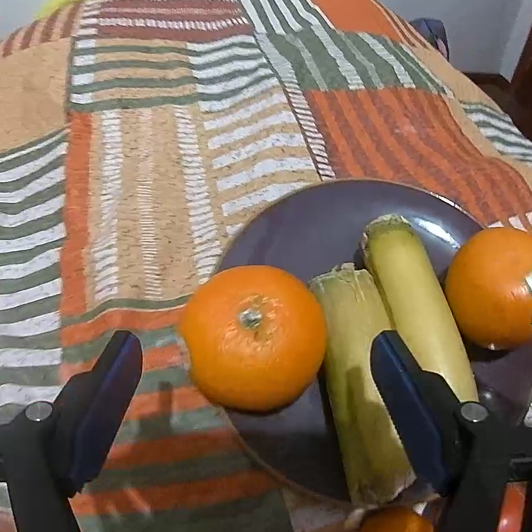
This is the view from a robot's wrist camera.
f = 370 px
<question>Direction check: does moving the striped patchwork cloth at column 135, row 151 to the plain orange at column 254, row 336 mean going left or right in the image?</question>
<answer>Right</answer>
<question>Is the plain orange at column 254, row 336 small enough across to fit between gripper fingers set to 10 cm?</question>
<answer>Yep</answer>
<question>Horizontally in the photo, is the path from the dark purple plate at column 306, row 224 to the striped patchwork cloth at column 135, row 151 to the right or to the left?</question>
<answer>Left</answer>
